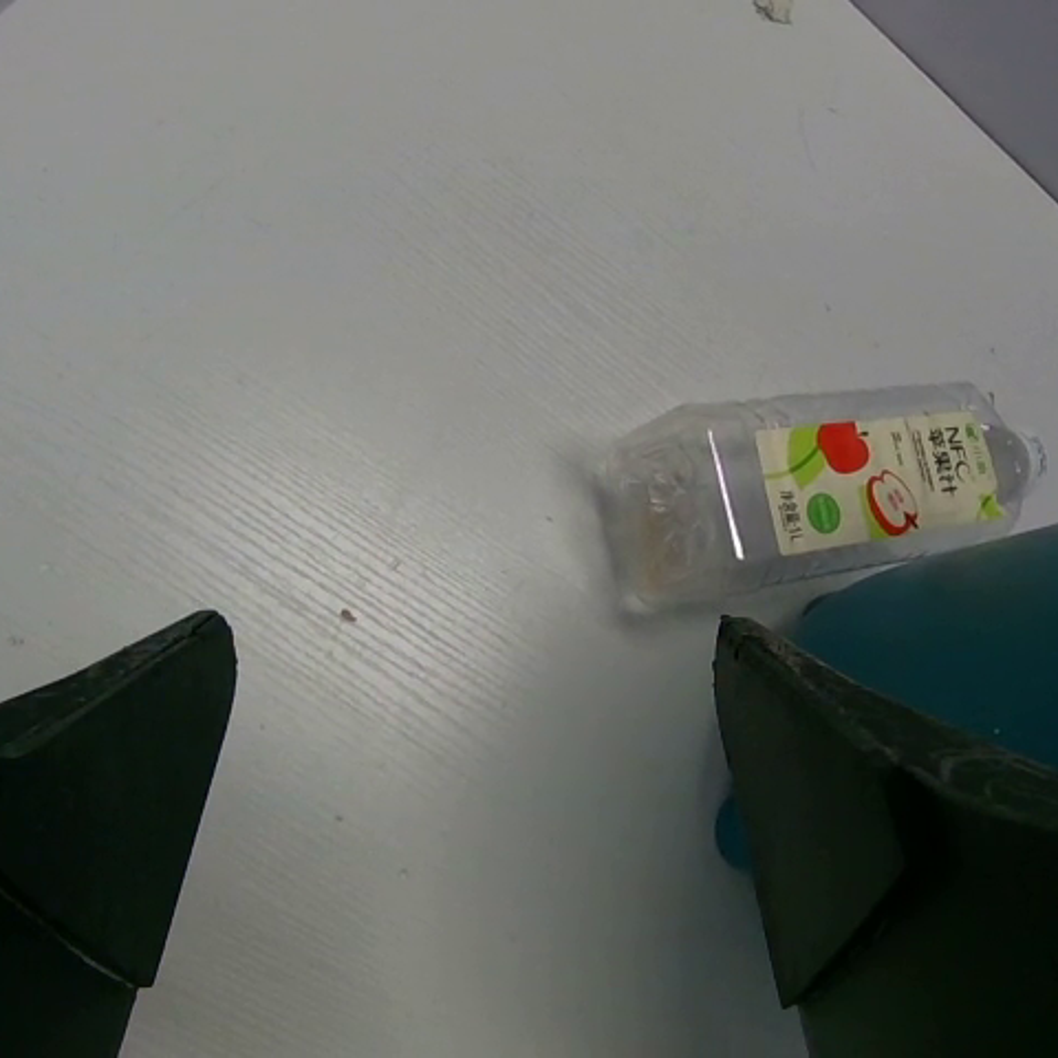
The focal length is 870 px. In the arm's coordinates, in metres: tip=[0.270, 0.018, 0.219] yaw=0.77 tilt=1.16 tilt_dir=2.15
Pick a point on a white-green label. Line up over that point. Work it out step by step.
White-green label: pixel (805, 497)
Spot straight below the gripper: (277, 693)
Offset right in the image ≈ 0.187 m
Offset up in the image ≈ 0.078 m
Image right, in the arm's axes = (cos(yaw), sin(yaw)) = (cos(0.77), sin(0.77)) = (0.718, 0.696)
Image up, in the arm's axes = (-sin(yaw), cos(yaw)) = (-0.696, 0.718)
Move = offset right × image right + offset up × image up = 0.187 × (0.718, 0.696) + 0.078 × (-0.696, 0.718) = (0.080, 0.186) m
Goal = tip + move = (0.270, 0.018) + (0.080, 0.186) = (0.350, 0.204) m
Distance to move = √(0.080² + 0.186²) = 0.202 m
Lined up before moving (within 0.02 m)? 0.202 ≥ 0.02, so no
